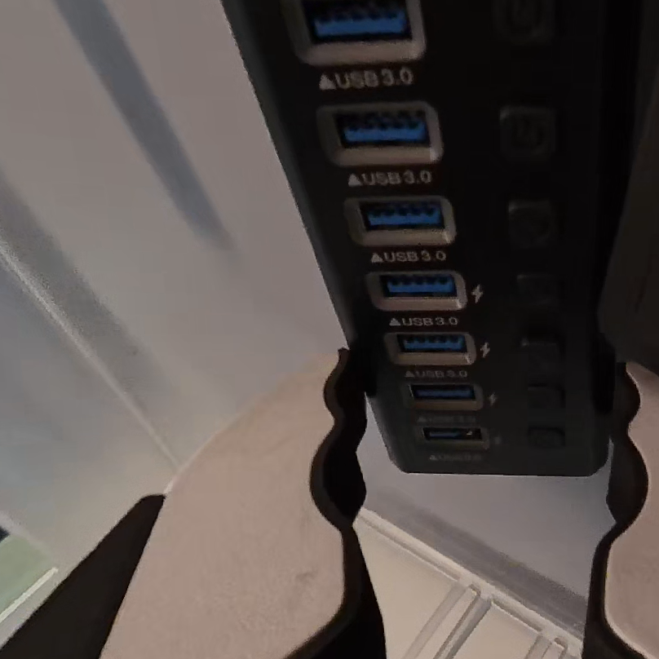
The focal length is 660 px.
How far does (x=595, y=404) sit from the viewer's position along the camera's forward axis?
0.118 m

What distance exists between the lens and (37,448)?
407mm

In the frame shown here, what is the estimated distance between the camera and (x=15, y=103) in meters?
0.307

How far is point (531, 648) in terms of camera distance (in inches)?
7.34

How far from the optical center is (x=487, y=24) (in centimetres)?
8.2

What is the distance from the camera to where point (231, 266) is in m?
0.262

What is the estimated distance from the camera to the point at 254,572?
0.265 ft

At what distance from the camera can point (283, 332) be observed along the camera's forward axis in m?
0.270

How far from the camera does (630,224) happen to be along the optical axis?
82 mm
